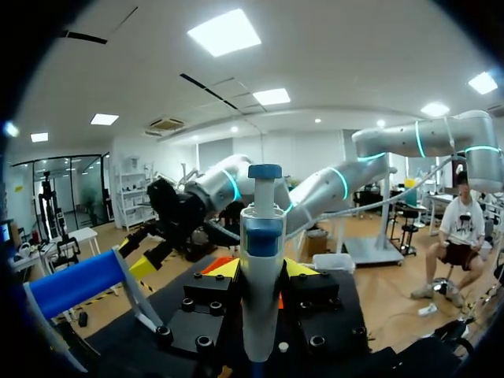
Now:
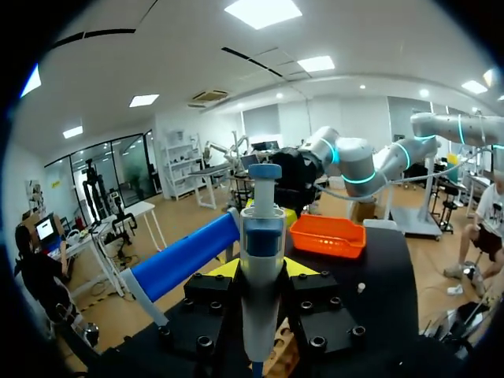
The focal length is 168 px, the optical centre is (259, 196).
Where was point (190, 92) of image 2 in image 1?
[148, 118]
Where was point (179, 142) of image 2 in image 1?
[133, 170]
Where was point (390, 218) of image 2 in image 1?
[344, 251]
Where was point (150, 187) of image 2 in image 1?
[103, 214]
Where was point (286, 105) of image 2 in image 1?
[240, 139]
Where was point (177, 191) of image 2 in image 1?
[128, 221]
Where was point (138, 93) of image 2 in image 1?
[100, 111]
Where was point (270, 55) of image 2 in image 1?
[226, 86]
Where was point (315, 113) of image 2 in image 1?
[268, 148]
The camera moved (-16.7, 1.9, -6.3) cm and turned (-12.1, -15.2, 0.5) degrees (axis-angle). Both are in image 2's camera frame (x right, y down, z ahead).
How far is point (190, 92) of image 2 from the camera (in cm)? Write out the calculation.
In image 1: (148, 118)
Lens distortion: too large to triangulate
Estimated depth ≈ 302.9 cm
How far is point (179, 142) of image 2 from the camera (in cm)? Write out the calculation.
In image 1: (133, 170)
Lens distortion: too large to triangulate
Estimated depth ≈ 430.6 cm
